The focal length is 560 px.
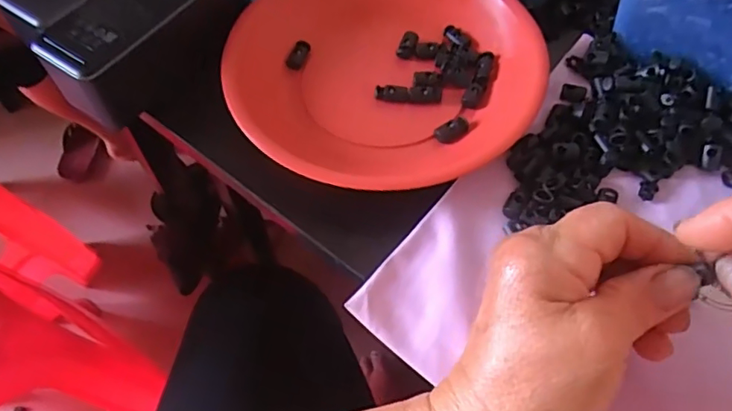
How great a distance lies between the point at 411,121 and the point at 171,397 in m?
0.335

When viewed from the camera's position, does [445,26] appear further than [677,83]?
Yes

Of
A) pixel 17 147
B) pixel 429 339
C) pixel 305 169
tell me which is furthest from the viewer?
pixel 17 147

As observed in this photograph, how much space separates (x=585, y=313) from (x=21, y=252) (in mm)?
1008

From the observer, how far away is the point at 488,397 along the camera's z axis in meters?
0.206

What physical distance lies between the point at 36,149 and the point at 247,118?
4.468ft

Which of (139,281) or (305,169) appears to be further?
(139,281)

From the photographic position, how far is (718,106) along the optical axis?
0.326m

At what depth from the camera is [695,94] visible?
12.82 inches

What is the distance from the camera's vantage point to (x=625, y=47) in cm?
35.5

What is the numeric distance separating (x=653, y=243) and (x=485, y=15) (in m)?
0.205

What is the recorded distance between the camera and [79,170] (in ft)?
4.007

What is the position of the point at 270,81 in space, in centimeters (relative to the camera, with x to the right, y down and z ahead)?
(-6.0, -7.9, 35.5)

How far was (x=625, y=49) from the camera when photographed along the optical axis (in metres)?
0.354

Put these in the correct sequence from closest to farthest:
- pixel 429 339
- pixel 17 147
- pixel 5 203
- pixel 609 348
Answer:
pixel 609 348 < pixel 429 339 < pixel 5 203 < pixel 17 147

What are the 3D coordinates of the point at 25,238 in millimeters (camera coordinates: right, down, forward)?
(-586, 57, 963)

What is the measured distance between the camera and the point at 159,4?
0.343m

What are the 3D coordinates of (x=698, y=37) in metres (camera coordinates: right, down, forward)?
(0.190, -0.096, 0.320)

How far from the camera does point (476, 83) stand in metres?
0.356

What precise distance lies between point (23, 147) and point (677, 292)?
5.102 ft

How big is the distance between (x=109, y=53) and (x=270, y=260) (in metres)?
0.297

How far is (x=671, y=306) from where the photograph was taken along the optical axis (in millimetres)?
223
